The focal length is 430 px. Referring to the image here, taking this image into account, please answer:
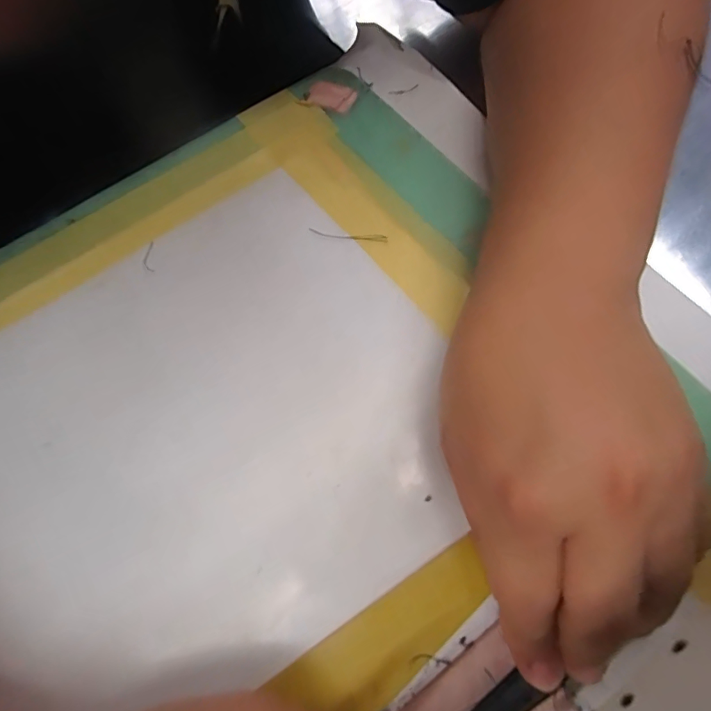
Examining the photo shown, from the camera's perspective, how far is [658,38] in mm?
181

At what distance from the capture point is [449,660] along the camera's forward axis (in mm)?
176

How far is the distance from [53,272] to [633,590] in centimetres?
30.9

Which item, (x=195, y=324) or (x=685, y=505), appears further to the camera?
(x=195, y=324)

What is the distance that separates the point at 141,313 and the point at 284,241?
0.089 meters

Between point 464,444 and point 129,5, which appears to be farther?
point 129,5

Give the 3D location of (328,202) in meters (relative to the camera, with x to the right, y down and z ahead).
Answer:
(-0.016, -0.092, 0.259)

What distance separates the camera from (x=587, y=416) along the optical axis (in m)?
0.132

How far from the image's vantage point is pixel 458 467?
0.534ft

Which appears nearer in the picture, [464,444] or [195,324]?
[464,444]

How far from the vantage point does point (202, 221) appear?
259 millimetres

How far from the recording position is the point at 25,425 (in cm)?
21.9

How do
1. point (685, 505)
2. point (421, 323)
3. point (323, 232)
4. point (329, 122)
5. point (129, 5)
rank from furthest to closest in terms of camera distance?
point (129, 5)
point (329, 122)
point (323, 232)
point (421, 323)
point (685, 505)

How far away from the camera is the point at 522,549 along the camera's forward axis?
5.23 inches

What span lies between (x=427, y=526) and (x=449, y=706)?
2.53 inches

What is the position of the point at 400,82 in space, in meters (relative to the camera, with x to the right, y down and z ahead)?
(0.030, -0.183, 0.290)

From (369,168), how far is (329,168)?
0.99 inches

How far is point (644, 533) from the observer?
0.417 ft

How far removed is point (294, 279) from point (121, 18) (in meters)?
0.369

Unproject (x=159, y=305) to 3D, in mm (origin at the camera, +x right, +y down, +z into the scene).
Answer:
(-109, -28, 240)

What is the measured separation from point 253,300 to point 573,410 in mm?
175

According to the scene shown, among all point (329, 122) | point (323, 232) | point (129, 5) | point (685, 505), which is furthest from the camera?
point (129, 5)

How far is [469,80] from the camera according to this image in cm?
28.3
